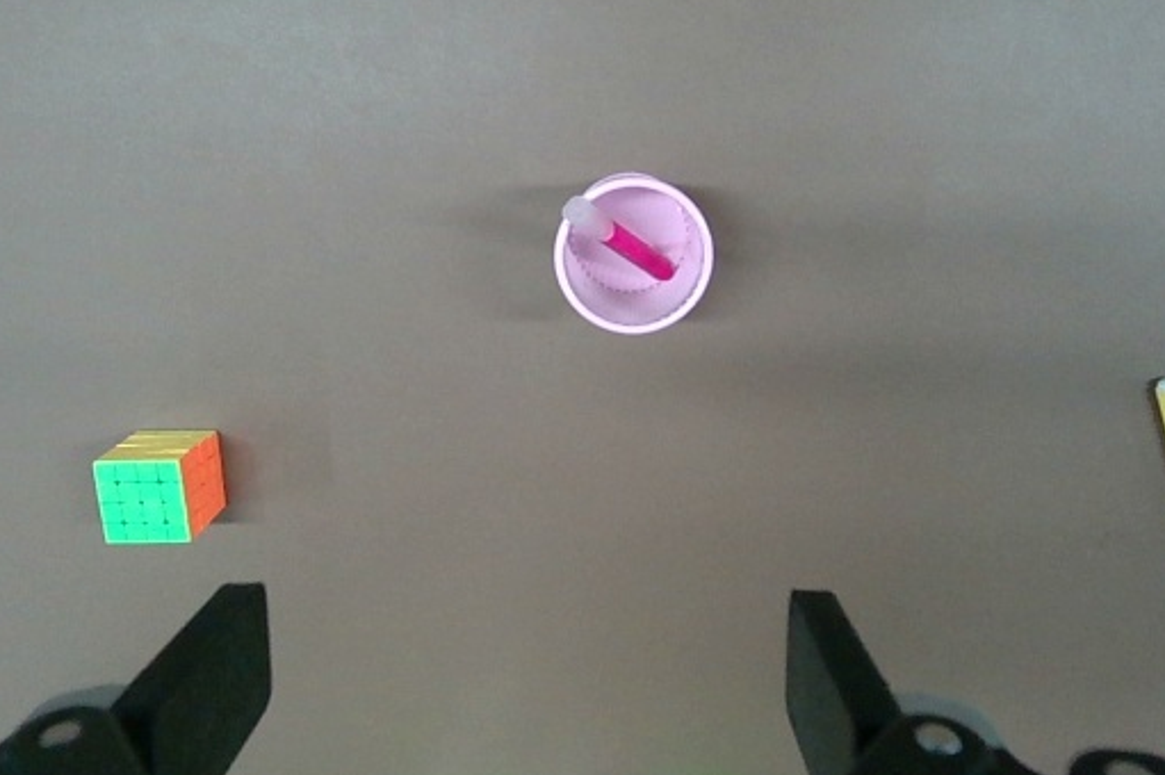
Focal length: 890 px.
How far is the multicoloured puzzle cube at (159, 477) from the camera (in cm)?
60.7
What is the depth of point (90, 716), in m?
0.109
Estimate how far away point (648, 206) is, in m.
0.579
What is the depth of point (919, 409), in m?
0.616
